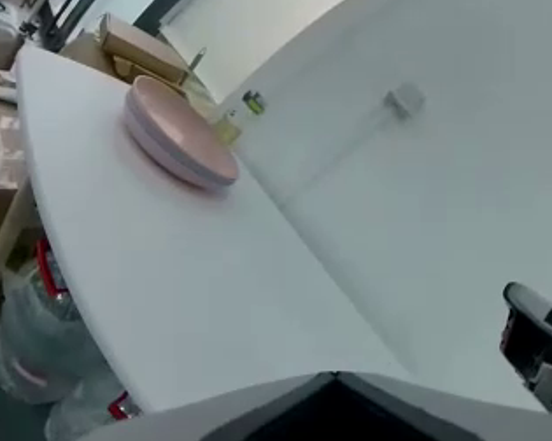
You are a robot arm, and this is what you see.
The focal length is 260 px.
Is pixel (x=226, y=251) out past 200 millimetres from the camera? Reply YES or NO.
YES

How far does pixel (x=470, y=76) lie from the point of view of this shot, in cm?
60.1

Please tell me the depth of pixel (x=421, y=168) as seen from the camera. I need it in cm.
67.8

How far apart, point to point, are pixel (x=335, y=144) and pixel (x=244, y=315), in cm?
57.7

